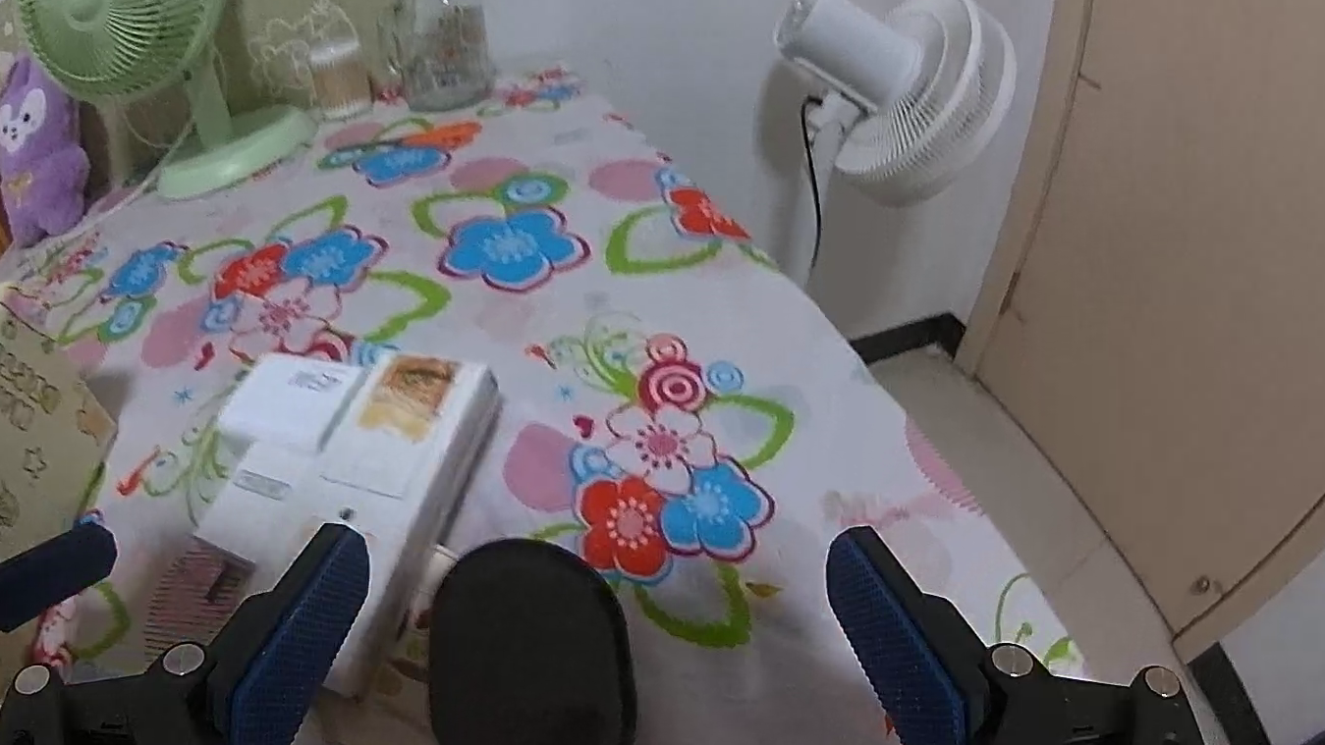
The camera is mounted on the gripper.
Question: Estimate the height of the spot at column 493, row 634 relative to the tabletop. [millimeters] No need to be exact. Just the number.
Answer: 27

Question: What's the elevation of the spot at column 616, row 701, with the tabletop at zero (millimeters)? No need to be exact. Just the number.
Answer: 15

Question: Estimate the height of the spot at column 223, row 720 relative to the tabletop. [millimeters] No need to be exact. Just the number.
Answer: 102

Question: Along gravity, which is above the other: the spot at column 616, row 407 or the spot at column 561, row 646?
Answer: spot at column 561, row 646

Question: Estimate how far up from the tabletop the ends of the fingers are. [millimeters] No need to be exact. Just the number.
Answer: 56

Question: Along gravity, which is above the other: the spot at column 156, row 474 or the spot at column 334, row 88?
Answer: spot at column 334, row 88

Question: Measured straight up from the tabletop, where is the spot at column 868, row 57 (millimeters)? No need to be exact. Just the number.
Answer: 24

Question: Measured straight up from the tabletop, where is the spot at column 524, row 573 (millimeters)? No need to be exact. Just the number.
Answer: 25

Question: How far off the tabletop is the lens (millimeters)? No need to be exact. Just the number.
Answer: 171

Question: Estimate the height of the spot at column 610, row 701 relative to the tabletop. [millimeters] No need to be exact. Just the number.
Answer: 16

